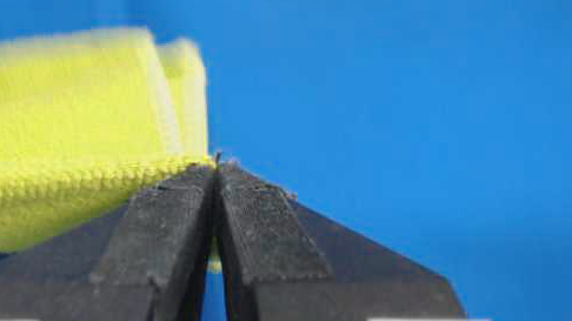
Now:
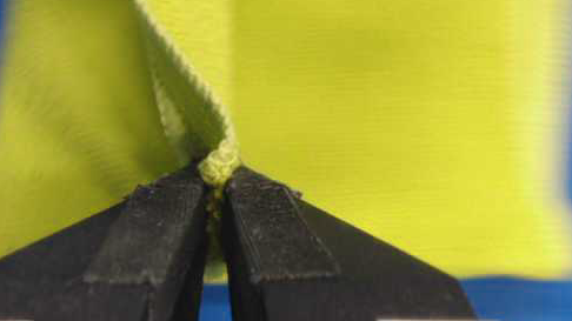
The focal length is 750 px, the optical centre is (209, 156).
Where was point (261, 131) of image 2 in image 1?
out of view
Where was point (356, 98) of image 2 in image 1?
out of view
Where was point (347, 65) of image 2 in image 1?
out of view
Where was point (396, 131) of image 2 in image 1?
out of view
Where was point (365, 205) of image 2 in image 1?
out of view
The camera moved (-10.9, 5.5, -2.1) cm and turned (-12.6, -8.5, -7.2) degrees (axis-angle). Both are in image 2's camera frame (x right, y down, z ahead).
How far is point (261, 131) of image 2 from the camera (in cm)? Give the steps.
Same point in image 1: out of view, so can't triangulate
Depth by eye: about 20.2 cm
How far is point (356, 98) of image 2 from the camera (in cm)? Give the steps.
Same point in image 1: out of view, so can't triangulate
Depth by eye: about 20.6 cm
